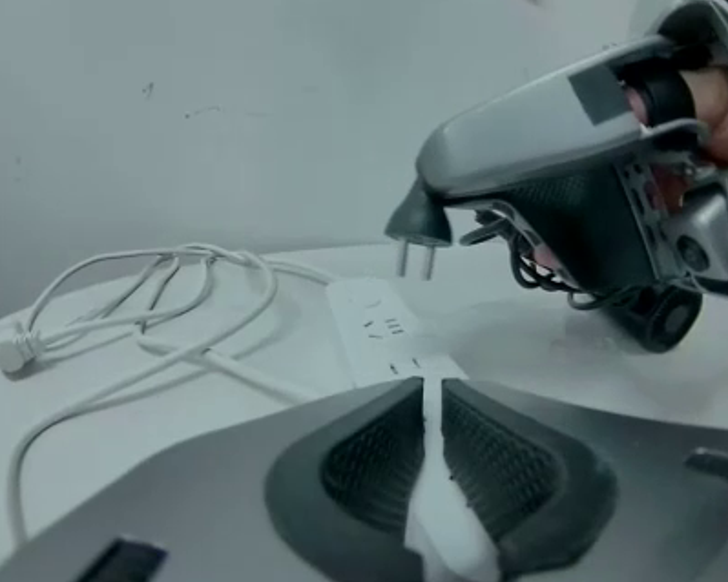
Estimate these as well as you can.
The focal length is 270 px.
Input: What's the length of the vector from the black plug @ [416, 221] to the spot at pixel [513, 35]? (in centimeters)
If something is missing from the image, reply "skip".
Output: ~49.5 cm
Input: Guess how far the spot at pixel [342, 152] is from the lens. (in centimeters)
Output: ~34.9 cm
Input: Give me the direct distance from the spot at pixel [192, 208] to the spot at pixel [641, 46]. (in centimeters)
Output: ~43.6 cm
